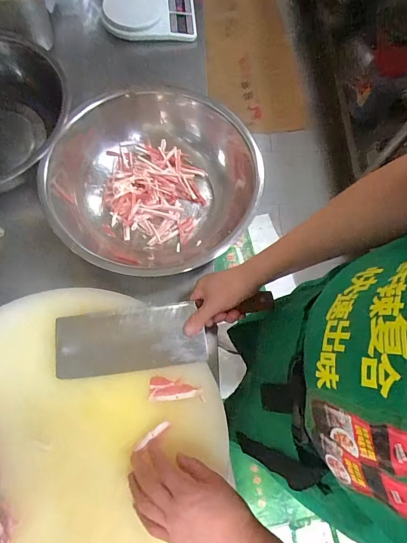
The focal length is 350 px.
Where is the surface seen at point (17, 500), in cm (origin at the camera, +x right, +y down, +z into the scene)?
(-24.8, 30.5, 47.1)

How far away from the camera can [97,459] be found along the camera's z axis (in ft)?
1.650

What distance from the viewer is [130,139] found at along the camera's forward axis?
717mm

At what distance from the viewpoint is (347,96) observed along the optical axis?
1.560 m

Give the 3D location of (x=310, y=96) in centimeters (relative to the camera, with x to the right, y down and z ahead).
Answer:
(46.1, -75.6, 152.2)

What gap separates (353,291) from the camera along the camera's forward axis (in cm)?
33.6

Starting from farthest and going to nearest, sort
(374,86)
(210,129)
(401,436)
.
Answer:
1. (374,86)
2. (210,129)
3. (401,436)

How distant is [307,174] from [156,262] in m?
1.478

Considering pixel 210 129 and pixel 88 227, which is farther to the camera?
pixel 210 129

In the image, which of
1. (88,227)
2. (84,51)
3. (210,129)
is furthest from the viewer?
(84,51)

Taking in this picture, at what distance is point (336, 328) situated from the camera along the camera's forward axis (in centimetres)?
31.9

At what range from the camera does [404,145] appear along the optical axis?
4.253 feet

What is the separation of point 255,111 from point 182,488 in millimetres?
1881

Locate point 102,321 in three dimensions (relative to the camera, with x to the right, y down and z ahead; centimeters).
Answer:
(-15.9, 7.8, 55.4)

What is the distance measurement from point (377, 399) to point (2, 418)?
475 millimetres

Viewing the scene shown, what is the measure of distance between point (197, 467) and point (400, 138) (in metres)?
1.284

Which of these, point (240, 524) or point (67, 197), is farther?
point (67, 197)

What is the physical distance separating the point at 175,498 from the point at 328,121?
1740mm

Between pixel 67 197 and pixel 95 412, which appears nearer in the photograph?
pixel 95 412

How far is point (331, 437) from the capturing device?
306 mm

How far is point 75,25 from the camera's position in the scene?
818mm

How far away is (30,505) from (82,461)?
79mm

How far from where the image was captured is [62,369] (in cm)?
52.2
